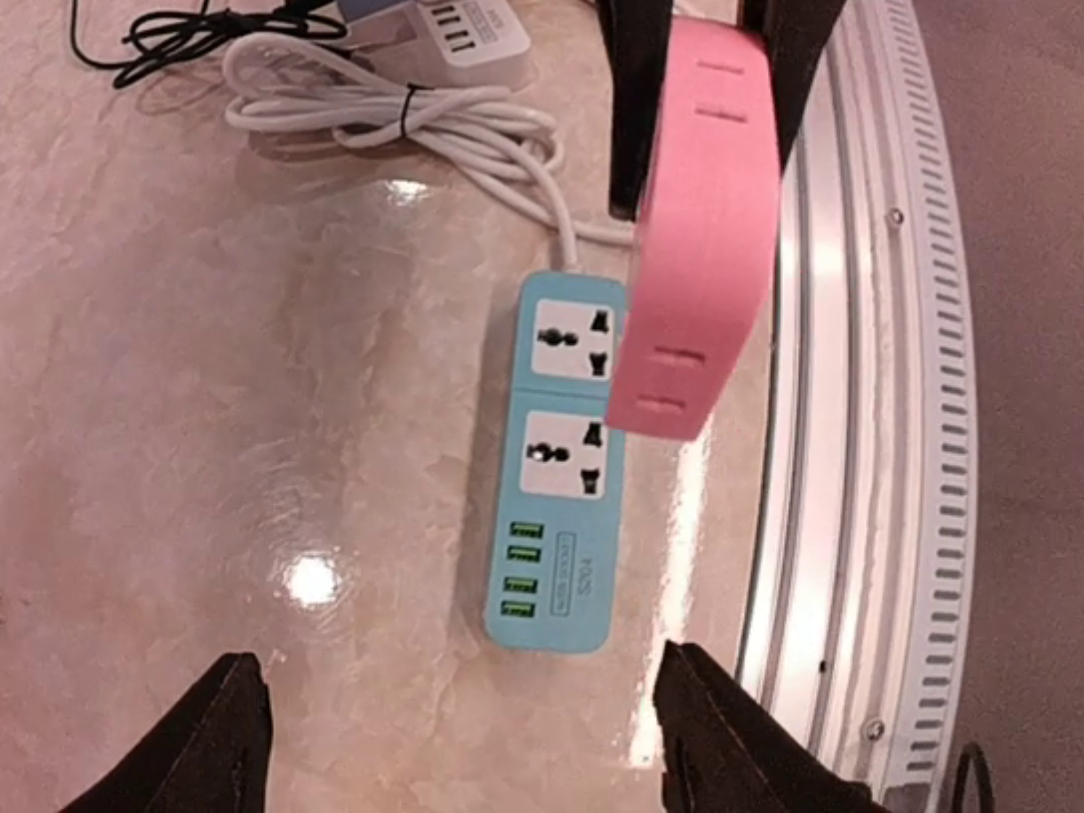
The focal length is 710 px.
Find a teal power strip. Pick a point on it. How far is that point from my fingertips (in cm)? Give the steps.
Where the fingertips would meet: at (460, 684), depth: about 9.4 cm
Teal power strip: at (553, 568), depth: about 26.1 cm
Forward = object depth - fingertip depth = 26.1 - 9.4 = 16.7 cm
Right of the fingertips: about 3.8 cm
Down from the fingertips: about 3.9 cm
Total distance = sqrt(forward^2 + right^2 + down^2) = sqrt(16.7^2 + 3.8^2 + 3.9^2) = 17.6 cm
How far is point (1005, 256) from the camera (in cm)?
34.0
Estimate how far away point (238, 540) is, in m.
0.294
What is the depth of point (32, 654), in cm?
27.2
